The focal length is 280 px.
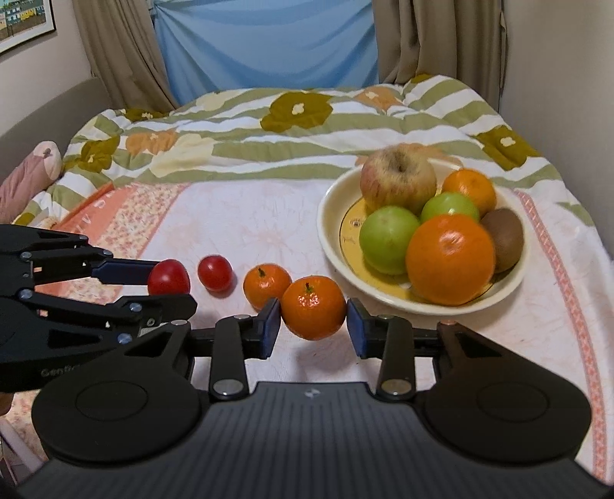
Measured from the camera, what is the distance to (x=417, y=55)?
94.4 centimetres

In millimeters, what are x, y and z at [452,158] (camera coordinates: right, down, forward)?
(360, -197, 647)

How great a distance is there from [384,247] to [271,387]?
0.541 ft

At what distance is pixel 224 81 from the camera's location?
1.357 meters

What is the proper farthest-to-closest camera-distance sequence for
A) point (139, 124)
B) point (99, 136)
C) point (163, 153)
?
point (139, 124) > point (99, 136) > point (163, 153)

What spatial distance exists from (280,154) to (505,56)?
46.35 inches

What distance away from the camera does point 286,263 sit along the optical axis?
0.260m

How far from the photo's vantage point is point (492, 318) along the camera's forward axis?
0.627 feet

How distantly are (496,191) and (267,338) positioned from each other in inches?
10.53

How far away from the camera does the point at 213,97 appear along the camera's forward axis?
1.152m

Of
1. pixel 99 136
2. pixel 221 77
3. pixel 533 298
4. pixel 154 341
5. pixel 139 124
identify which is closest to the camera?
pixel 154 341

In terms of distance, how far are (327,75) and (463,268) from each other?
1.432 m

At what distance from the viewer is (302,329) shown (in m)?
0.129

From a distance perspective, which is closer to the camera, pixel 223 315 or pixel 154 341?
pixel 154 341

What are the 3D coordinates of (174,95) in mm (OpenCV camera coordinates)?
(-804, -824, 1404)

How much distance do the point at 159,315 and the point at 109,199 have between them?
35.6 centimetres

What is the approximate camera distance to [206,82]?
53.55 inches

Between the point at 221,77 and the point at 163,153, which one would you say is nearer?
the point at 163,153

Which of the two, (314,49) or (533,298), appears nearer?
(533,298)

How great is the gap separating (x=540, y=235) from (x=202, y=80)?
64.90 inches

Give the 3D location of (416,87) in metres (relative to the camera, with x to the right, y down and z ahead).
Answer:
(0.430, -0.602, 0.995)

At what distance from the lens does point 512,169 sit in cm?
61.2

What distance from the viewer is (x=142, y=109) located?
4.117 ft
